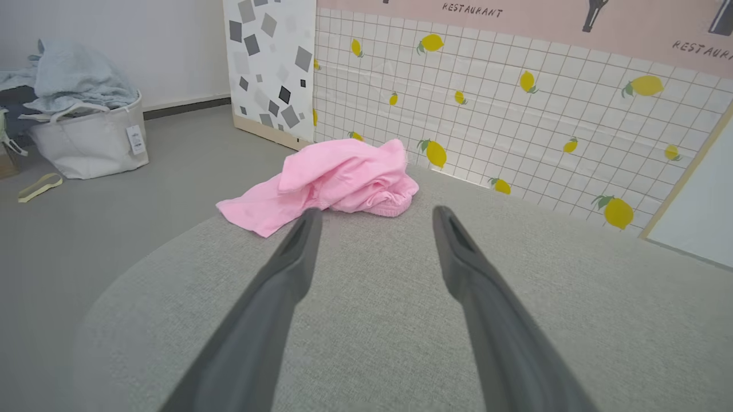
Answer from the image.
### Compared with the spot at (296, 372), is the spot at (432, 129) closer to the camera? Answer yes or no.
no

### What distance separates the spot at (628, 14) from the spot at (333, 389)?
39.0in

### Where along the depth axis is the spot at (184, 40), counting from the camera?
59.1in

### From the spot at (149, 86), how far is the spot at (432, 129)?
59.5in

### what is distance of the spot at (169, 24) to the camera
55.5in

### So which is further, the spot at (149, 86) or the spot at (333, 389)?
the spot at (149, 86)

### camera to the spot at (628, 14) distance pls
25.4in

